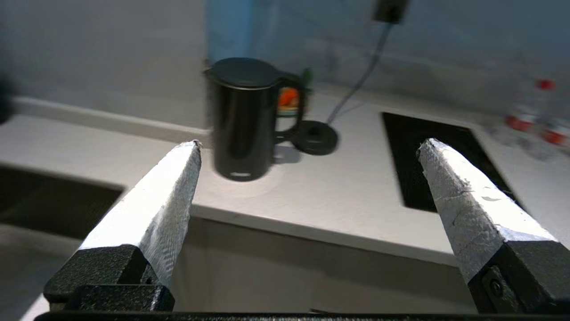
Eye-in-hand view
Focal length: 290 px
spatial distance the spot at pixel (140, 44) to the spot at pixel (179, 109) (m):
0.14
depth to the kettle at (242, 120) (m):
0.54
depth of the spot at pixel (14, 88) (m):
0.62
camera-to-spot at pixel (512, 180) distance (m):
0.76
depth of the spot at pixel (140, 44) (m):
0.53
